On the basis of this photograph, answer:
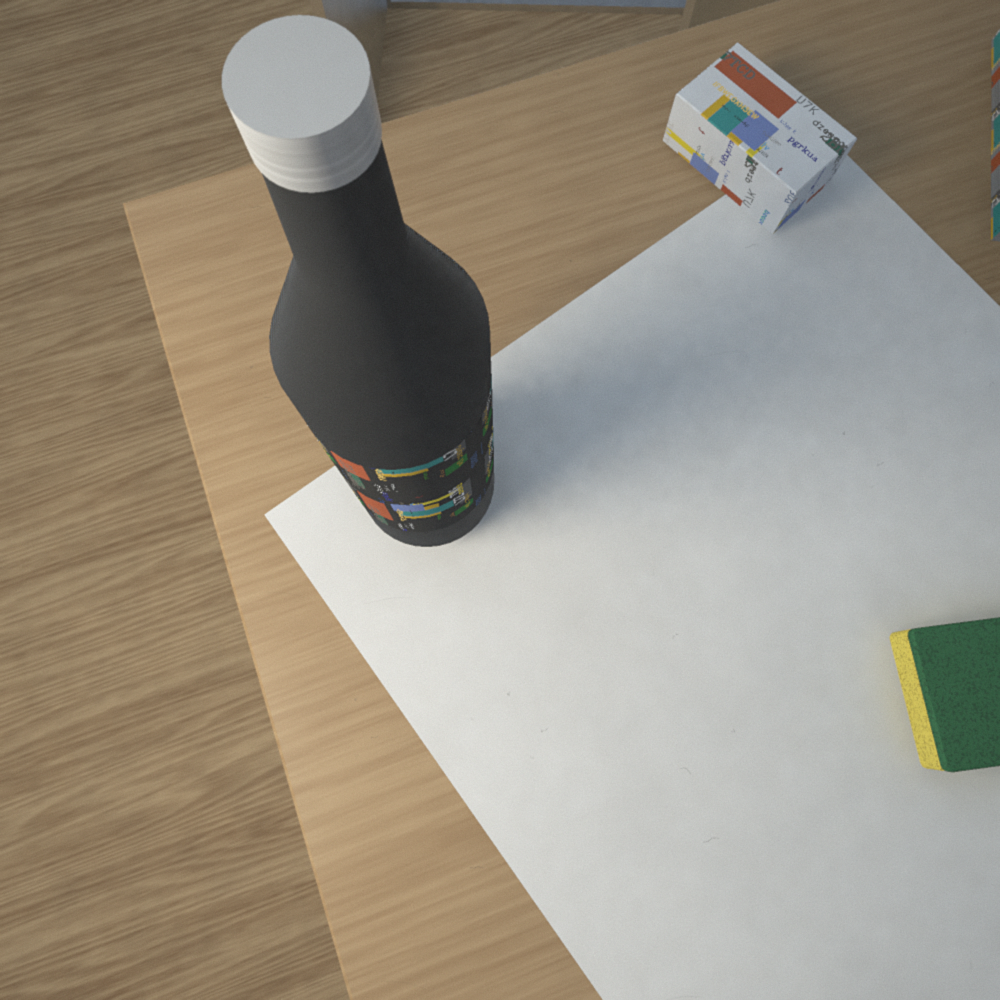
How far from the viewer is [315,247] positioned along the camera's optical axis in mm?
195

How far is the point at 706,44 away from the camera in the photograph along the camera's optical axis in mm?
529

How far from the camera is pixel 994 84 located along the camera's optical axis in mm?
516

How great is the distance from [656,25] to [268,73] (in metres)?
1.396

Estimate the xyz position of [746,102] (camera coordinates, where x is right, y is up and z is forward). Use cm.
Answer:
(14.6, 23.5, 46.7)

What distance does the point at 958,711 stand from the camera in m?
0.394

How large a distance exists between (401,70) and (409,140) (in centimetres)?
92.8

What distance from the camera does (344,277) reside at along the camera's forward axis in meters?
0.206

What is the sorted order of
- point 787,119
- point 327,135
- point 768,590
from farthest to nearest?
point 787,119 → point 768,590 → point 327,135

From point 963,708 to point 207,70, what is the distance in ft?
4.627

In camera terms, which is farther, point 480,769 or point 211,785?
point 211,785

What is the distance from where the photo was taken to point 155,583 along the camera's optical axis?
1.087 metres

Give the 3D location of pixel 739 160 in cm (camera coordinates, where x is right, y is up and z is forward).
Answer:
(14.2, 20.1, 46.8)

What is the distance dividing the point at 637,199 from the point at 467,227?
10.9 centimetres

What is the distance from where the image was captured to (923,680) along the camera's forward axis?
39.8 centimetres

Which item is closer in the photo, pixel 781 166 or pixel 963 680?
pixel 963 680

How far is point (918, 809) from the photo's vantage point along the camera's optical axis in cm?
40.7

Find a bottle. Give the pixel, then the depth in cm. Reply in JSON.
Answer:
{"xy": [365, 290], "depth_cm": 21.4}
